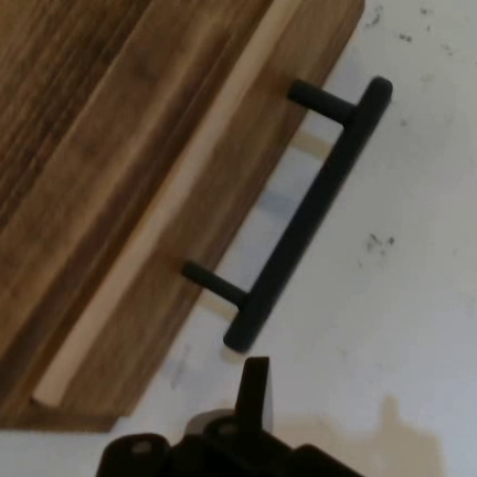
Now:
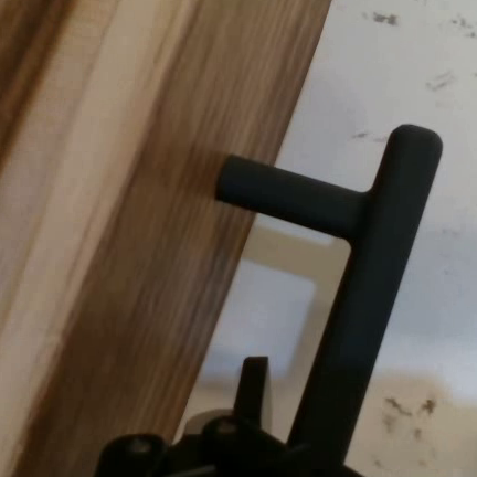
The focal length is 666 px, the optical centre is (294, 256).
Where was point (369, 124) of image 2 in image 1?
hidden
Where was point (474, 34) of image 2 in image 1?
[451, 54]
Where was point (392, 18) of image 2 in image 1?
[409, 38]
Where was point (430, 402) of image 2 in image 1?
[388, 238]
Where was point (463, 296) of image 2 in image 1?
[416, 189]
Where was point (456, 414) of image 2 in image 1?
[401, 246]
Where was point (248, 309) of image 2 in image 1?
[303, 179]
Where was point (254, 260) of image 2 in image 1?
[310, 154]
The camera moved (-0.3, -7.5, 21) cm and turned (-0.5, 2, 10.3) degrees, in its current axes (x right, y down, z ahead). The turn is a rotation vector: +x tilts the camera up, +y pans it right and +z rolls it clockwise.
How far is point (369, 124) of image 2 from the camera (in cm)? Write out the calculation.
Same point in image 1: hidden, so can't triangulate
Estimated depth ≈ 25.3 cm
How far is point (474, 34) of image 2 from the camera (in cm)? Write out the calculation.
Same point in image 1: (451, 54)
Lens distortion: small
With the camera's turn undone = (451, 54) rotated by (0.5, -2, -10.3) degrees = (388, 26)
Parallax in x = 388 − 474 = -86 px
Pixels from centre = 388 − 294 = 94 px
Depth = (focal length × move right − pixels from centre × move ahead) ÷ parallax = (666 × (-0.3) − 94 × 21) ÷ (-86) = (-199.8 − 1974) ÷ (-86) = -2173.8 ÷ (-86) = 25.3 cm
